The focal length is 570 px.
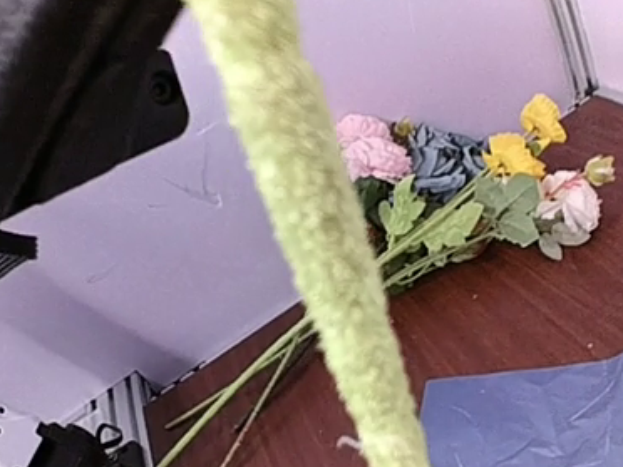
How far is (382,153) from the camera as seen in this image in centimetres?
56.3

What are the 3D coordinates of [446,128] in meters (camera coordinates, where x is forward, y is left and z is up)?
(0.700, -0.170, 0.134)

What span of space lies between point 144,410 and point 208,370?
95mm

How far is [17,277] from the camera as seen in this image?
58.5 centimetres

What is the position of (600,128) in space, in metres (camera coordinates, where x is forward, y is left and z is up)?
(0.624, -0.350, 0.132)

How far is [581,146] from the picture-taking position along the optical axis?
61.5cm

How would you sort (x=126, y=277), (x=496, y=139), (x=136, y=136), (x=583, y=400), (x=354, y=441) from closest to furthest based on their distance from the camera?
1. (x=136, y=136)
2. (x=583, y=400)
3. (x=354, y=441)
4. (x=496, y=139)
5. (x=126, y=277)

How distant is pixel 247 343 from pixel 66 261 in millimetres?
227

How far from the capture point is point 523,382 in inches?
17.06

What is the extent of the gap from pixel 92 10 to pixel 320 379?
52.4 centimetres

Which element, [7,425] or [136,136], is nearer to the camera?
[136,136]

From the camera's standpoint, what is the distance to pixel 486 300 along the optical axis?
0.520m

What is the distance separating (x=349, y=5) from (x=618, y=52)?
1.150 feet

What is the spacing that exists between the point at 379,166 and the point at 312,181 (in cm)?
52.7

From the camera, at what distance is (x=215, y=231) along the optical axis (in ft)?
2.131

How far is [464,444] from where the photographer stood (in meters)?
0.415

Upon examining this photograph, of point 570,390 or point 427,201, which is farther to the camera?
point 427,201

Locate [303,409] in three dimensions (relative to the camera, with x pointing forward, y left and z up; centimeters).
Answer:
(52.3, 0.7, -16.7)

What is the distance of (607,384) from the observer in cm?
39.0

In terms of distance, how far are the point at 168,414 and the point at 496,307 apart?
0.374 meters

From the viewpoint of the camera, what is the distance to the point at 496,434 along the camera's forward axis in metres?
0.409

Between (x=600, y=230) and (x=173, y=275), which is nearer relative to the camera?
(x=600, y=230)

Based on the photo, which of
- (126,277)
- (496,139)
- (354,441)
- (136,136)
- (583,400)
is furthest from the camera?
(126,277)
